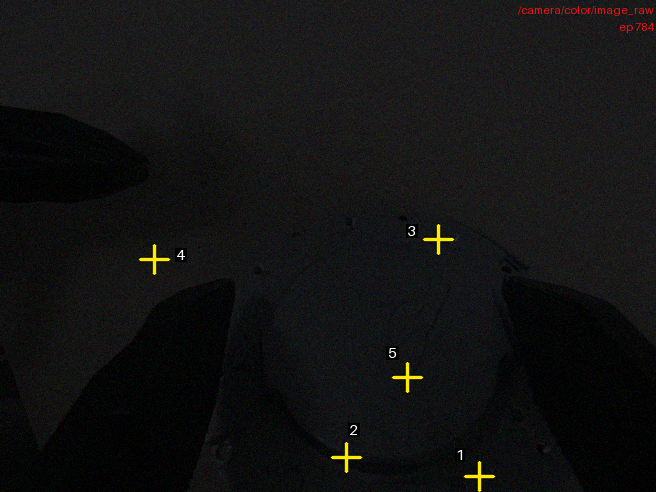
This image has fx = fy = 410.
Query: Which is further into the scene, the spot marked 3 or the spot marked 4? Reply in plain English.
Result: The spot marked 4, it's more distant.
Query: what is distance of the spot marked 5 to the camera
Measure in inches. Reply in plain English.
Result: It's 3.4 inches away.
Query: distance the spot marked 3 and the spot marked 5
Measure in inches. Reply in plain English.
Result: Looks like 1.6 inches.
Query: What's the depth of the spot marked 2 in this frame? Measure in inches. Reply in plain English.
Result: 3.1 inches, roughly.
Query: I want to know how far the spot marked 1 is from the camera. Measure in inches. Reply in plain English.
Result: It's about 3.1 inches away.
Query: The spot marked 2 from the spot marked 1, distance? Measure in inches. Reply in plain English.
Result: It's about 1.0 inches.
